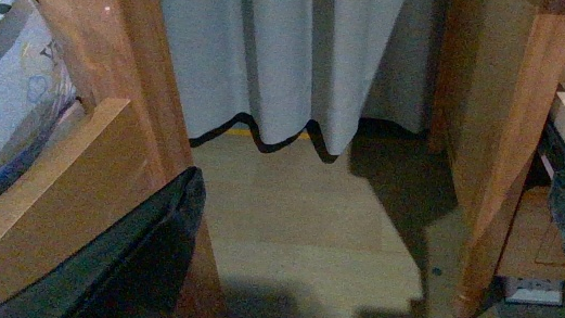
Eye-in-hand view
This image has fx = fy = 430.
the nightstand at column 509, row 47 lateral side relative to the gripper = Right.
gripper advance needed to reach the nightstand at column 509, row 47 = 306 mm.
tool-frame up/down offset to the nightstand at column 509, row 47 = Down 99 mm.
